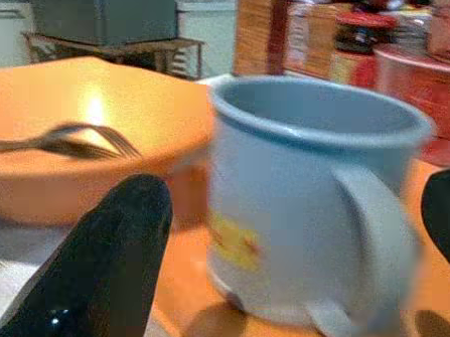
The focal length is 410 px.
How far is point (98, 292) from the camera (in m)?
0.061
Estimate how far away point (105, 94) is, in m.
0.292
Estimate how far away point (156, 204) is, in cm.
9.0
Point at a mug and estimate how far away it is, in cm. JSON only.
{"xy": [314, 245], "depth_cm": 13.2}
